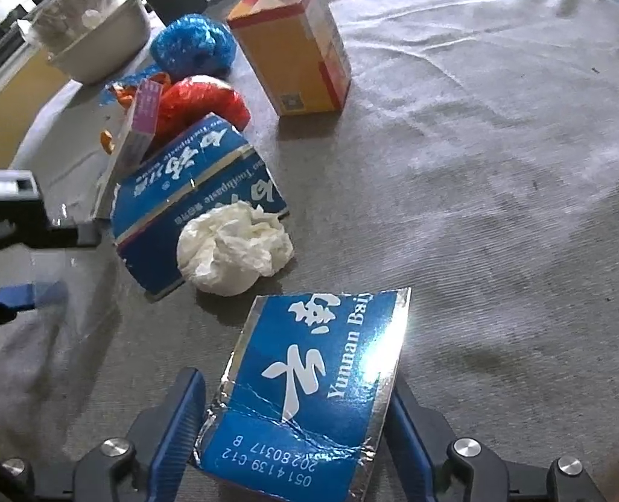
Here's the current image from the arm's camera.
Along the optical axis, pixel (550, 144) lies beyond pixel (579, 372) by fifty-three millimetres.
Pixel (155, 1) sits four hundred ten millimetres from the camera.
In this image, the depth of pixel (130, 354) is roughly one hundred eighty-four millimetres.
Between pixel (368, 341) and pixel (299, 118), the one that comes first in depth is pixel (368, 341).
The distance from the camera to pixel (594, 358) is one hundred eleven millimetres.
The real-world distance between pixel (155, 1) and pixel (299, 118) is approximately three hundred eighty-eight millimetres.
